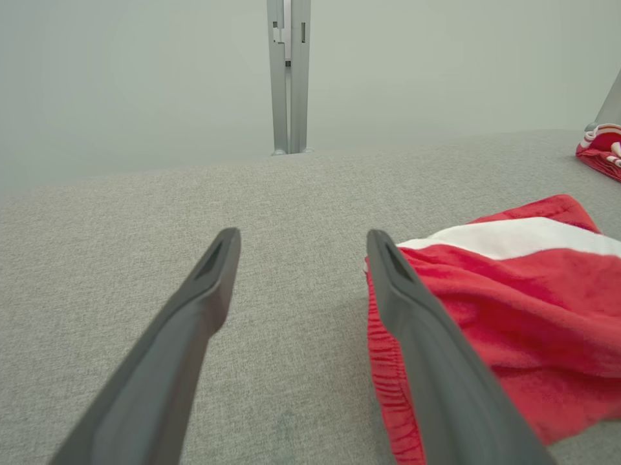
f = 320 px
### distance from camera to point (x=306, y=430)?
16.5 cm

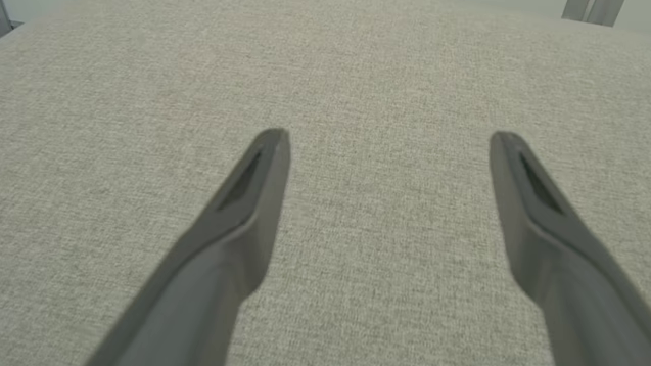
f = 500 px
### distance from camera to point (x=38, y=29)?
38.3 cm

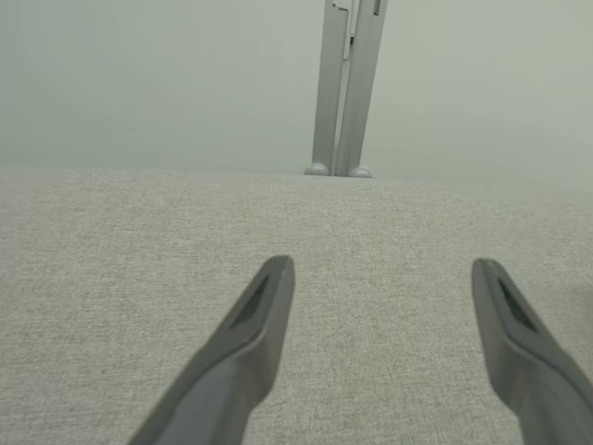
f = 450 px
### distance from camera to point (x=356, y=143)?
70.0 cm

